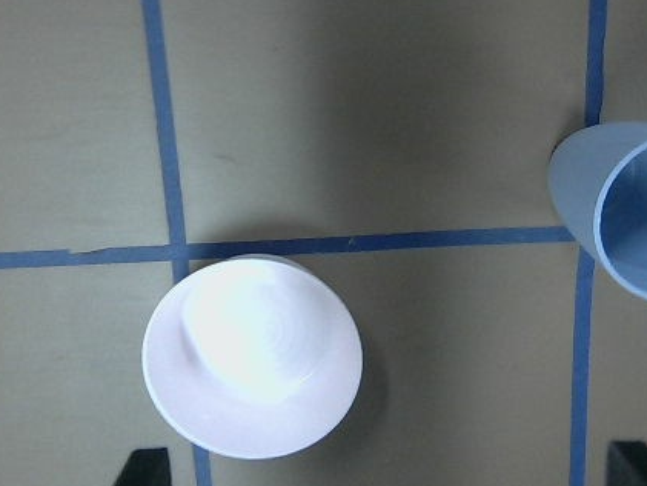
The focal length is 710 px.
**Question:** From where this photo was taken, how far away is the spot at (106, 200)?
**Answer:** 41.0 centimetres.

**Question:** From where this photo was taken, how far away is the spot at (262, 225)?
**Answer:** 41.3 centimetres.

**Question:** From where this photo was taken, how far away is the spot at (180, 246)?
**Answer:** 41.8 centimetres.

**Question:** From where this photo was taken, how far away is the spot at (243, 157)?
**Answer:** 40.1 centimetres.

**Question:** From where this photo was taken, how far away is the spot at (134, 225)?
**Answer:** 41.4 centimetres.

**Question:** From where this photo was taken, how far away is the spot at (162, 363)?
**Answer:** 41.1 centimetres.

